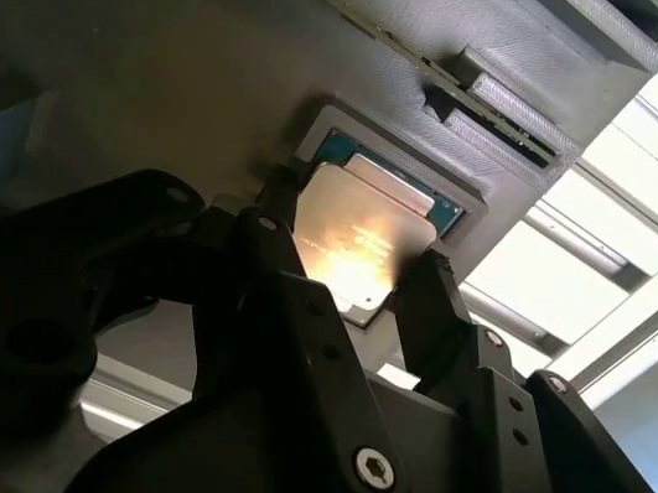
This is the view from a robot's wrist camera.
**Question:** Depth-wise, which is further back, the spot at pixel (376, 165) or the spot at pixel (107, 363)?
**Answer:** the spot at pixel (107, 363)

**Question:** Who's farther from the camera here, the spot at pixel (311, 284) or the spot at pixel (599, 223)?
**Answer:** the spot at pixel (599, 223)

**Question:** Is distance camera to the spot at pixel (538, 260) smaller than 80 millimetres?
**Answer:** no

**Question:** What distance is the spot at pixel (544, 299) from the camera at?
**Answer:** 184 millimetres

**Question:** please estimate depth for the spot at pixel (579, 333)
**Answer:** 192 millimetres

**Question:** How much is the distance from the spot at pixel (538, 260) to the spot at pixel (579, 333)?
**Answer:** 41 millimetres

